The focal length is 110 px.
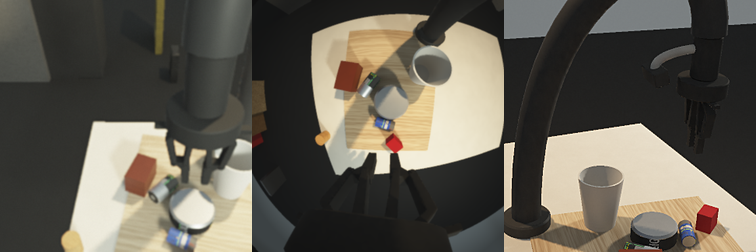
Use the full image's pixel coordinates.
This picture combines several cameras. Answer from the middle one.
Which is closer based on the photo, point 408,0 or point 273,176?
point 408,0

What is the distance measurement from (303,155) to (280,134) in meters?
0.484

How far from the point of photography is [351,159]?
1.177 ft

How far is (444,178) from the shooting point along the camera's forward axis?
117.5 cm

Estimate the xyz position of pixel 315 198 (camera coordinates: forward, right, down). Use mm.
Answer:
(1493, -1131, 1243)

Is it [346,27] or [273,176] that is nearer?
[346,27]

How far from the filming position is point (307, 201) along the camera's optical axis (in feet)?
5.175

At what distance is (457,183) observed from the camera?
1197 mm

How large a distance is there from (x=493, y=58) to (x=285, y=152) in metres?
2.203

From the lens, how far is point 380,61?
0.269 meters

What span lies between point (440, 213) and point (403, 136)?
2223mm

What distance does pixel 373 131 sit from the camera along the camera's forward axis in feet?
1.058

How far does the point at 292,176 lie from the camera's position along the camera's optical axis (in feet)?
4.613

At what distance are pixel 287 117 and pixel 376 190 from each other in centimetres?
143.8

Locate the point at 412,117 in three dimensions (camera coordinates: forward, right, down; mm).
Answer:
(303, 95, -23)

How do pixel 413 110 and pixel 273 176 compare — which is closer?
pixel 413 110

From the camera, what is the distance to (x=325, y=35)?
0.254 metres

